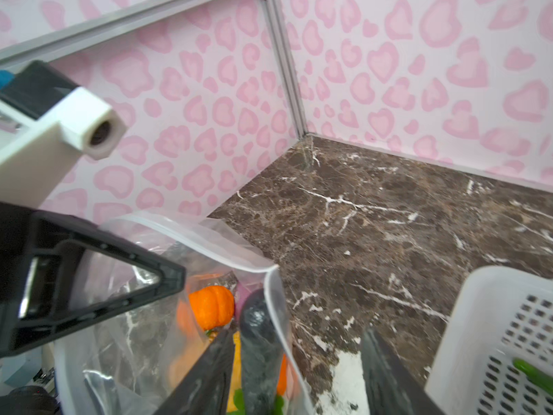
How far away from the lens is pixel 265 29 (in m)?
0.638

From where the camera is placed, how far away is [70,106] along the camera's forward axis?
5.76 inches

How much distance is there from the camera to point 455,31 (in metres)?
0.373

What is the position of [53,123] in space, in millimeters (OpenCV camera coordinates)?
(-124, -44, 142)

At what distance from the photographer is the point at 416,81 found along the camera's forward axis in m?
0.461

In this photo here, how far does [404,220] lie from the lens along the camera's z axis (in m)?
0.421

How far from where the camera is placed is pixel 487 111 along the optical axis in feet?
1.305

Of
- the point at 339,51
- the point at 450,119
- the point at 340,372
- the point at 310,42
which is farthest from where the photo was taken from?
the point at 310,42

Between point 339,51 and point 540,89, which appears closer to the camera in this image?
point 540,89

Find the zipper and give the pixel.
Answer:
[196, 246]

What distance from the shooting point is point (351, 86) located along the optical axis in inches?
22.99

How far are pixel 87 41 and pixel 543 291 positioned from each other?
0.698 metres

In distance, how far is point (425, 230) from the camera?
0.394 m

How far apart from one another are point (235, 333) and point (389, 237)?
29.6cm

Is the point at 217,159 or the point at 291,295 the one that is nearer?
the point at 291,295

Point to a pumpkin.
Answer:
[213,305]

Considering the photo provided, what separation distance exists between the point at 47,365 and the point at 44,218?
0.472m

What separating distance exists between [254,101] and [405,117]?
41.3 centimetres

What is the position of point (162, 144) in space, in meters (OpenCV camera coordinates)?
(-0.269, -0.140, 0.581)
